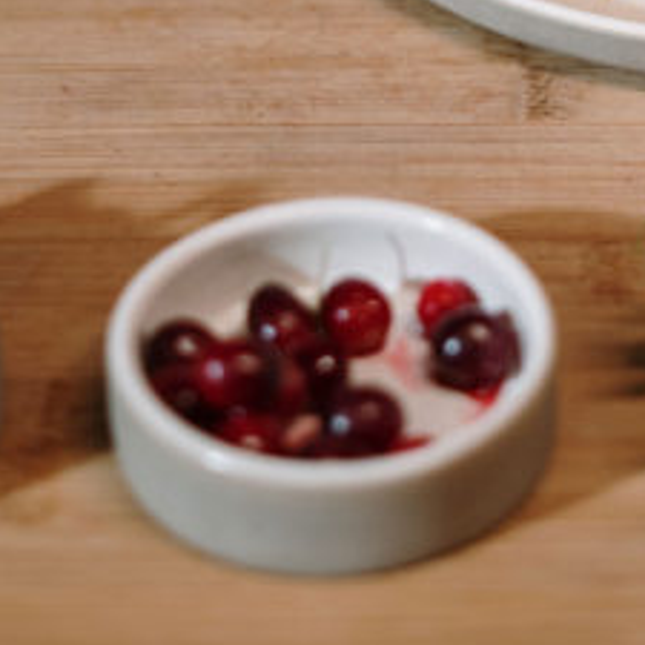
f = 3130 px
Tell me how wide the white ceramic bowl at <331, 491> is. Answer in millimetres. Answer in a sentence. The span of the white ceramic bowl at <331, 491> from edge to edge is 95 mm.
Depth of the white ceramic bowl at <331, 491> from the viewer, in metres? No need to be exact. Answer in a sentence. The estimated depth of the white ceramic bowl at <331, 491> from the camera is 0.65 m.
